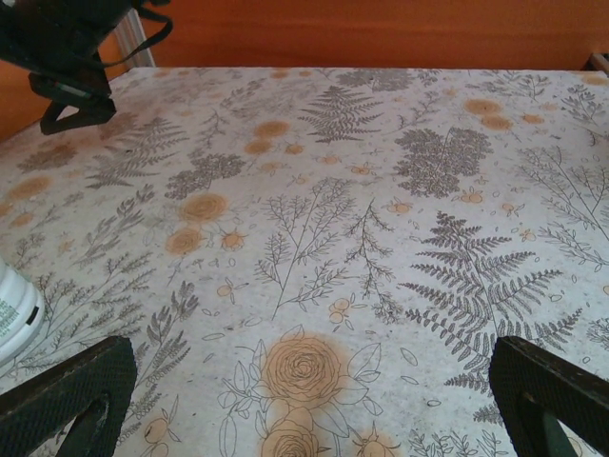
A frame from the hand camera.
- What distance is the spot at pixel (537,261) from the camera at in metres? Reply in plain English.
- 0.24 metres from the camera.
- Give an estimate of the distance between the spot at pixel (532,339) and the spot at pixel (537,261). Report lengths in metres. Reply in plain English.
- I'd say 0.06 metres.
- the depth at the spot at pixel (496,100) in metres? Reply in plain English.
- 0.43 metres or so.
